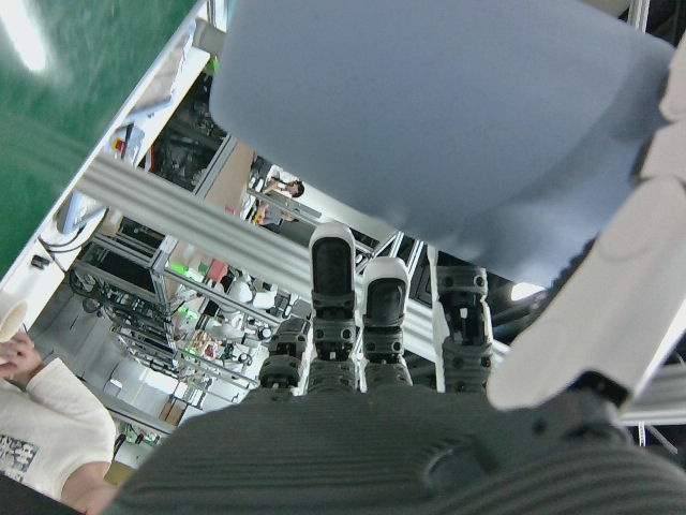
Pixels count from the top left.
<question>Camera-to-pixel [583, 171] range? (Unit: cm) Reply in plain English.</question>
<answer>The depth at pixel [583, 171] is 11.4 cm.</answer>
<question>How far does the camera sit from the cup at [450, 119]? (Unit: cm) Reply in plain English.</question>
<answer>The cup at [450, 119] has a depth from the camera of 11.2 cm.</answer>
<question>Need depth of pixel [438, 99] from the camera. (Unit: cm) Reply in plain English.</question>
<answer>Pixel [438, 99] sits 11.1 cm from the camera.</answer>
